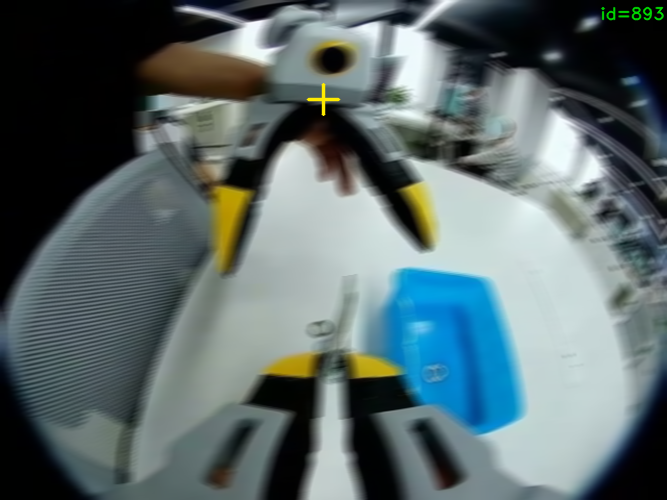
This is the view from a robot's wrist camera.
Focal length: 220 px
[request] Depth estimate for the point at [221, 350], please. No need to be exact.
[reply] Around 18 cm.
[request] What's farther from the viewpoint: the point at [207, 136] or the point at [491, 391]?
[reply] The point at [207, 136].
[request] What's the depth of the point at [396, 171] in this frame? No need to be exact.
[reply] Around 15 cm.
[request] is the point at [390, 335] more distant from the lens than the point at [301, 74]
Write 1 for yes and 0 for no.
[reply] 1
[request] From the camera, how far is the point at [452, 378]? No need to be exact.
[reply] Around 18 cm.
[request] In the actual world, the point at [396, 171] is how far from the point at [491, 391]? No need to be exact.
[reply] Around 23 cm.
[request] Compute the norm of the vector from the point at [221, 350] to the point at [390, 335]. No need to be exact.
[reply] Around 17 cm.
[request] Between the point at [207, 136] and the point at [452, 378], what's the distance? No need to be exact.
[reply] Around 373 cm.
